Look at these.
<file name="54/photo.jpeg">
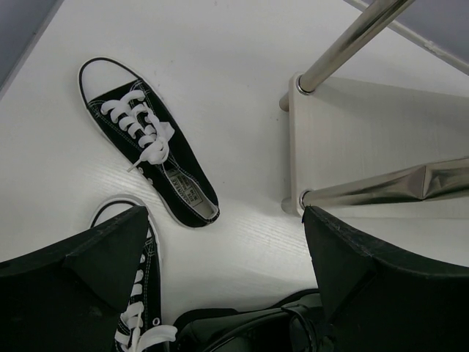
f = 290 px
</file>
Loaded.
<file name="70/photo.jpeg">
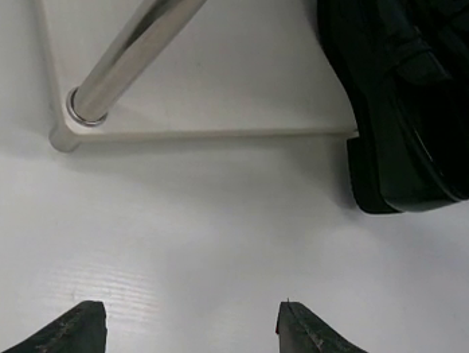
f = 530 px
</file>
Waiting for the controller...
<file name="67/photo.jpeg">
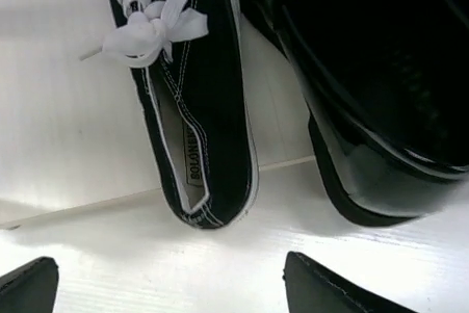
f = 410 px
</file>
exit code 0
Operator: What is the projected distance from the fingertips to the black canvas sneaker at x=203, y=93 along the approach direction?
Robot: about 0.132 m
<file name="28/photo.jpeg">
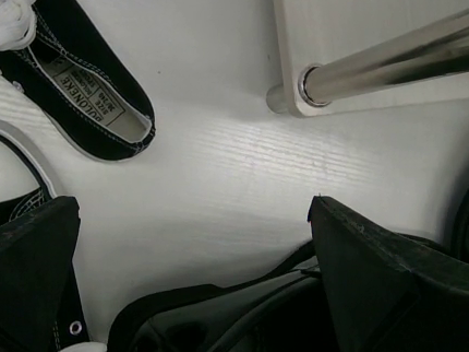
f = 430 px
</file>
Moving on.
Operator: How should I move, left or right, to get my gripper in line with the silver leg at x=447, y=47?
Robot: right
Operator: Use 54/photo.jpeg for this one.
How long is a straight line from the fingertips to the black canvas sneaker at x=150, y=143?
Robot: about 0.192 m
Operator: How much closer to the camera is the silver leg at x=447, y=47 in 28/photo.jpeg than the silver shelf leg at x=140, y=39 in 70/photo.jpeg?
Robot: 0.102 m
